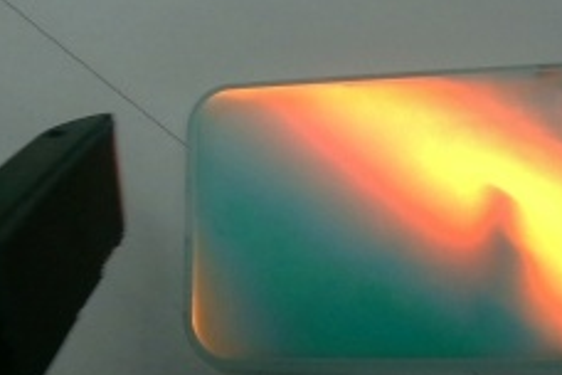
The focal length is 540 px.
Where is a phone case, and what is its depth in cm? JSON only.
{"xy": [388, 250], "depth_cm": 14.2}
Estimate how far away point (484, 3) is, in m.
0.159
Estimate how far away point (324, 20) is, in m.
0.164
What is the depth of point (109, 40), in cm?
17.2
